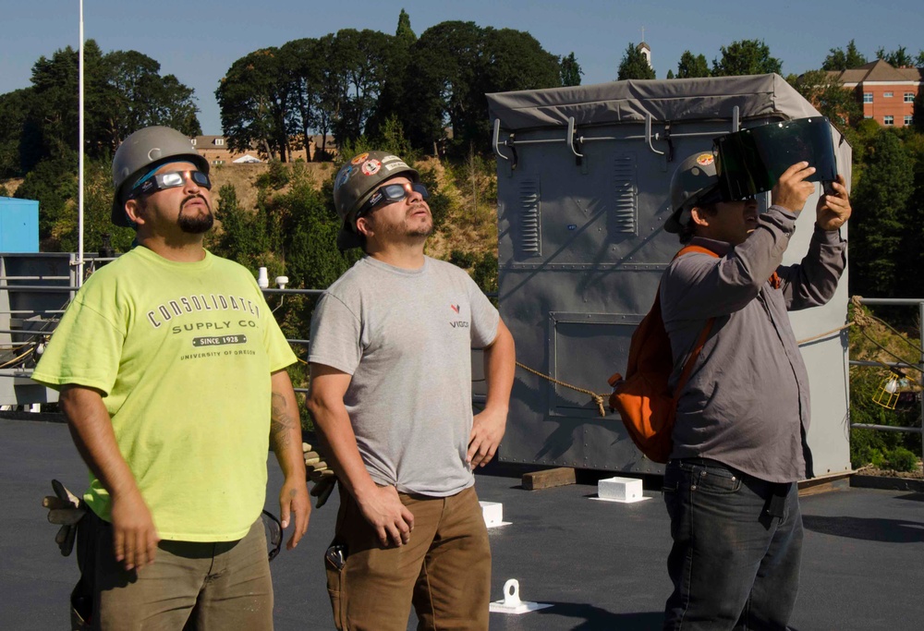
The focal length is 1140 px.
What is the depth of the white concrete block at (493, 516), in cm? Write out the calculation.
Endpoints: (487, 501), (495, 528)
Real span ≈ 15.8 cm
Span in the image = sqrt((495 - 487)^2 + (528 - 501)^2) = 28 px
Distance from the camera = focal length * real span / span in the image = 1140 * 15.8 / 28 = 643.3 cm
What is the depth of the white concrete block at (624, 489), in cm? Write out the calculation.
Endpoints: (597, 487), (643, 492)
Real span ≈ 28.0 cm
Span in the image = sqrt((643 - 597)^2 + (492 - 487)^2) = 46 px
Distance from the camera = focal length * real span / span in the image = 1140 * 28.0 / 46 = 693.9 cm
